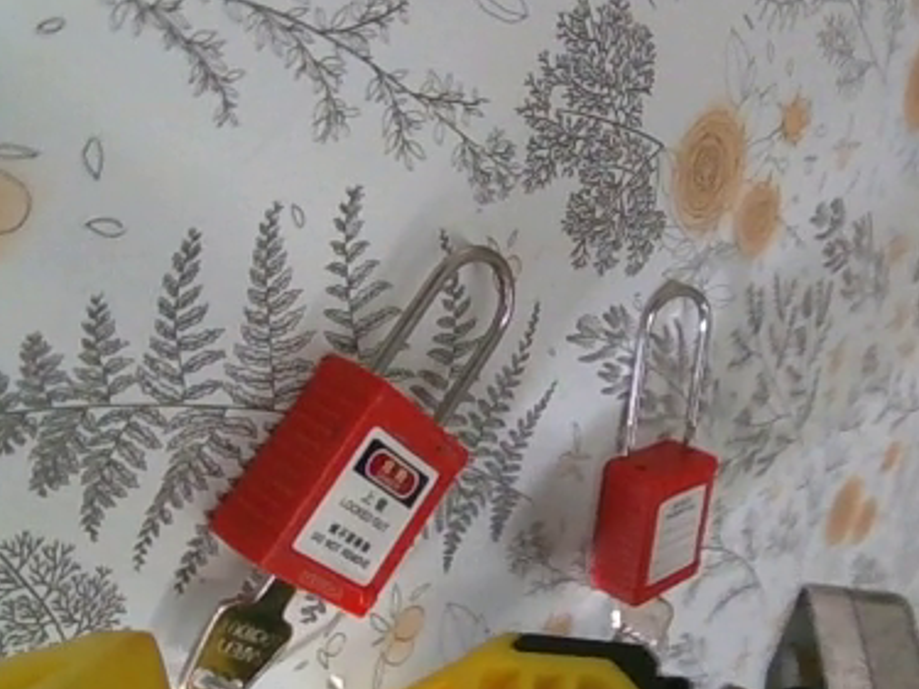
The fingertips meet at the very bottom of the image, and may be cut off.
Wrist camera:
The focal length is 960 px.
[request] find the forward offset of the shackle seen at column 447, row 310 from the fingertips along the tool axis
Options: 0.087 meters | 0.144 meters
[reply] 0.144 meters
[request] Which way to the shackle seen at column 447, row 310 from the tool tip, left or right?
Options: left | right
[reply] left
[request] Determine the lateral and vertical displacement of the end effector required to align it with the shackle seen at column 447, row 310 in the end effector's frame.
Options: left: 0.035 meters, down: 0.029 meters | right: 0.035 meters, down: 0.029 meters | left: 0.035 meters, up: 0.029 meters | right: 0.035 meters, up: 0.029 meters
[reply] left: 0.035 meters, down: 0.029 meters
